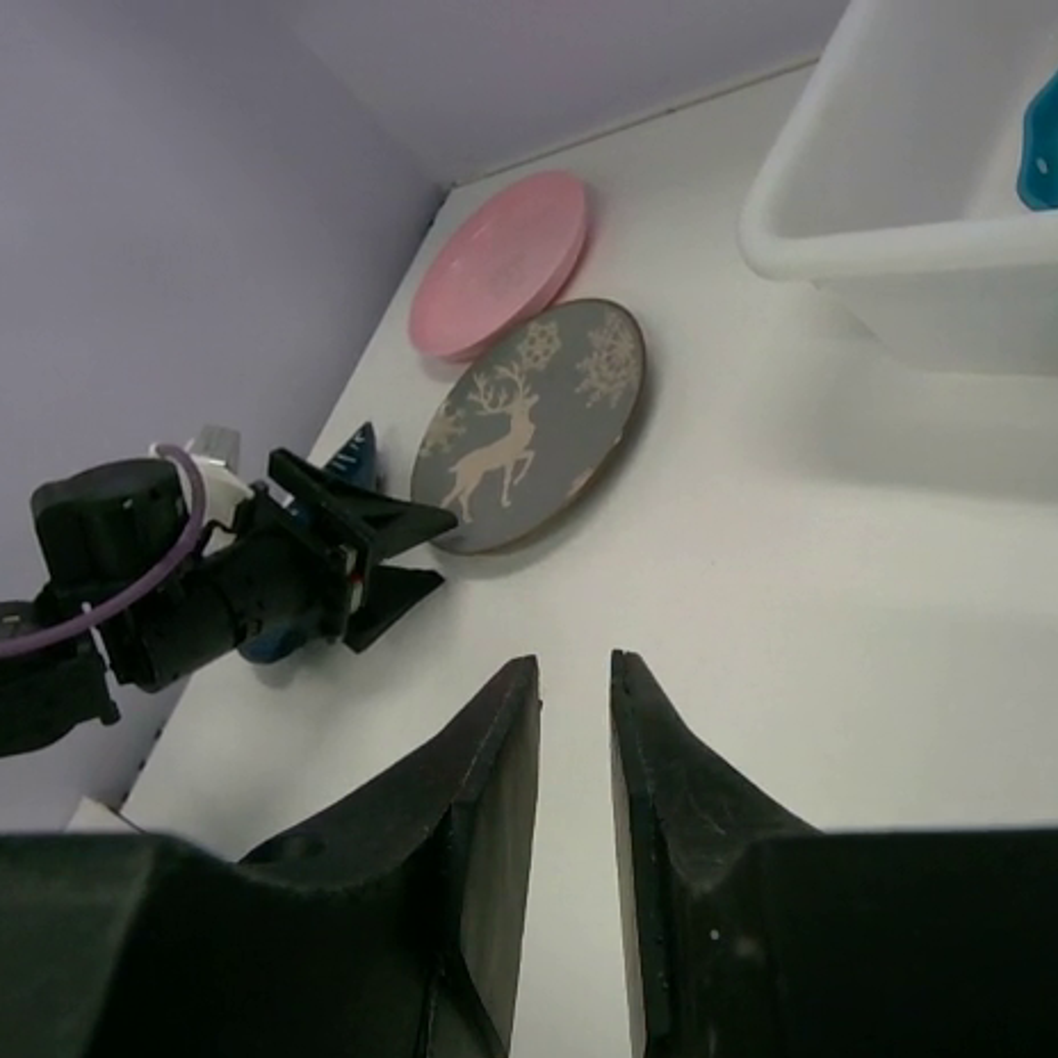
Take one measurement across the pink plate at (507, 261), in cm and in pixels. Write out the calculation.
Physical span ≈ 19.4 cm
Edge pixels: (419, 351), (582, 188)
Apparent span = sqrt((582 - 419)^2 + (351 - 188)^2) = 231 px
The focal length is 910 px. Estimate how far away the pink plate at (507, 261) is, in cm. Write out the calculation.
Distance from the camera = focal length * physical span / apparent span = 910 * 19.4 / 231 = 76.4 cm
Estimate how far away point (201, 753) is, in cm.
72.7
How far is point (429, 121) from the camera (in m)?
0.918
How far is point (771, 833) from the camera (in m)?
0.076
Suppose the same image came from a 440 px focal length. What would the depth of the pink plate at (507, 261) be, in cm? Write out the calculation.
Distance from the camera = focal length * physical span / apparent span = 440 * 19.4 / 231 = 37.0 cm
